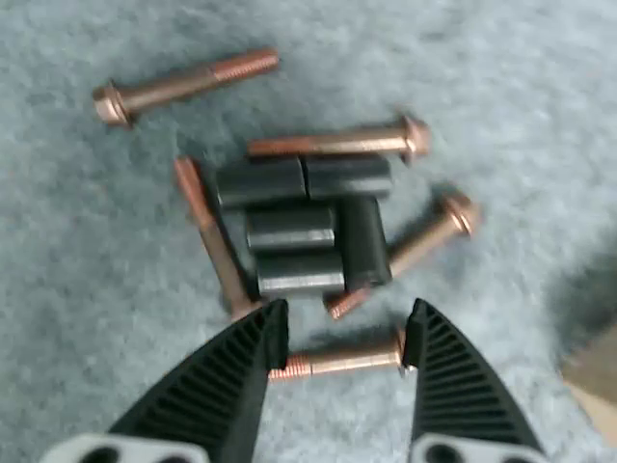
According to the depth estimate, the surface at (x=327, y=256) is 16.9 cm from the camera.
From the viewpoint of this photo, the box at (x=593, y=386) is 17.2 cm away.
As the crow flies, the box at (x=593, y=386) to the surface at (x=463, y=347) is 10.8 cm.
